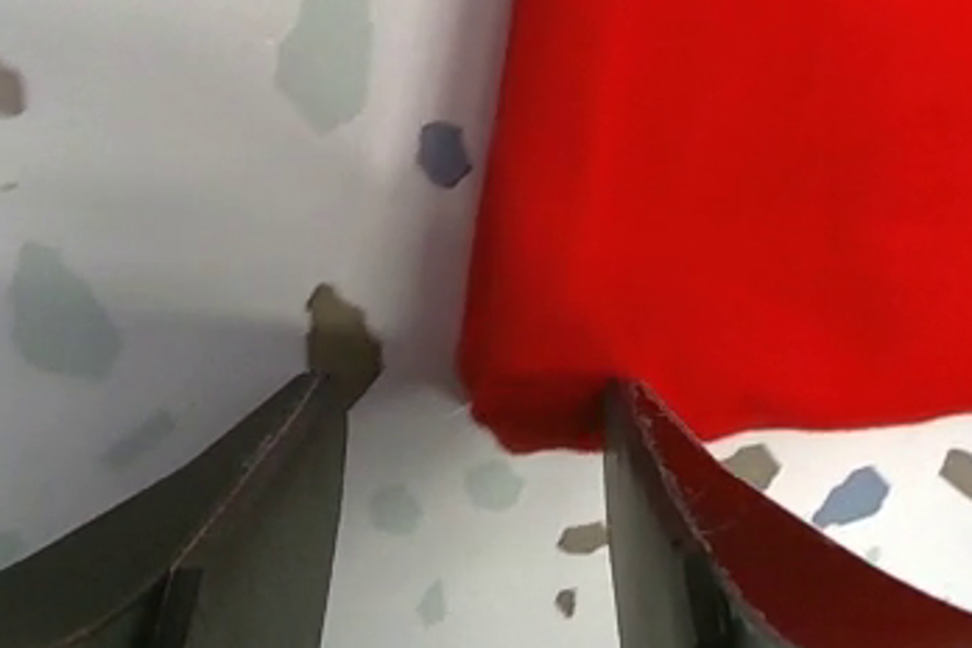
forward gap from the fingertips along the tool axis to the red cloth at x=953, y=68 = 5.8 cm
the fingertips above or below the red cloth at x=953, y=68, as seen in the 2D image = below
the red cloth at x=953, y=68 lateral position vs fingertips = 7.9 cm to the right
